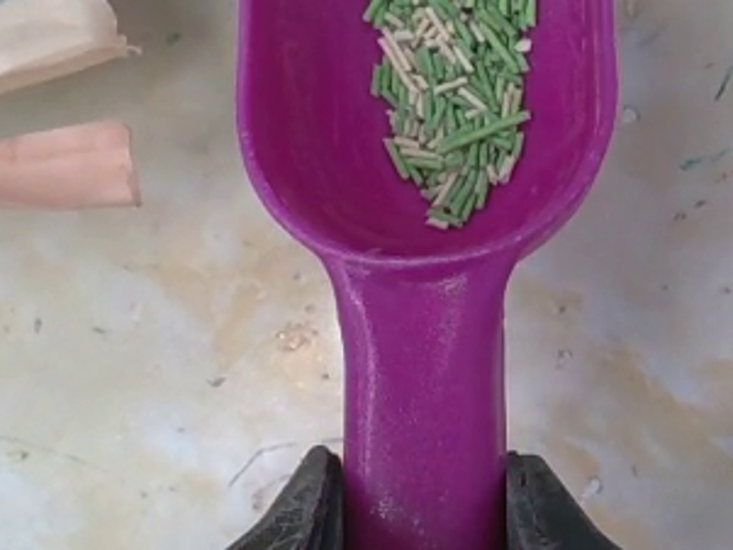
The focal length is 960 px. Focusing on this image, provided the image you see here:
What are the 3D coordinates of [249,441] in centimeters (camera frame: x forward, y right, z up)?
(23.1, -2.8, -4.0)

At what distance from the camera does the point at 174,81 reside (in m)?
0.245

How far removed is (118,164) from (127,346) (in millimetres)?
81

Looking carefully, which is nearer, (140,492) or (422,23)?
(422,23)

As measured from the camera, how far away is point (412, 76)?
151 mm

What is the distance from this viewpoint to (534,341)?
215 millimetres

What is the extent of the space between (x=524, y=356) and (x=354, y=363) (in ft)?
0.301

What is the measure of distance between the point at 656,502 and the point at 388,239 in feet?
0.346

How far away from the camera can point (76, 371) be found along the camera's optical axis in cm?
24.5

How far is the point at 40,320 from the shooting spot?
0.818ft

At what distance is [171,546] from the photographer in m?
0.234

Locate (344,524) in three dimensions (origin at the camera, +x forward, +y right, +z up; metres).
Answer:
(0.124, -0.003, -0.033)

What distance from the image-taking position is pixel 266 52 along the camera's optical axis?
0.490 ft

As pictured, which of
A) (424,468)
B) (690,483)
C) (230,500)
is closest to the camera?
(424,468)

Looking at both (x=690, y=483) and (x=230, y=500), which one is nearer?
(x=690, y=483)

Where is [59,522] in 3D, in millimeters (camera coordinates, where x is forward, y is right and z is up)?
(243, -76, -62)

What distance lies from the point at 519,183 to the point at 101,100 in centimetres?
14.2

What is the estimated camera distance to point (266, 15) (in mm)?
151

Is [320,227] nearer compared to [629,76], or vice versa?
[320,227]

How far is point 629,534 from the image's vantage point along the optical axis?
20.5 cm

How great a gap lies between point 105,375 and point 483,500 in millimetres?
143

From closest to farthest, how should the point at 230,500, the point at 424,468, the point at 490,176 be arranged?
the point at 424,468 < the point at 490,176 < the point at 230,500

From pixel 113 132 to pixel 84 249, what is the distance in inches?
3.25
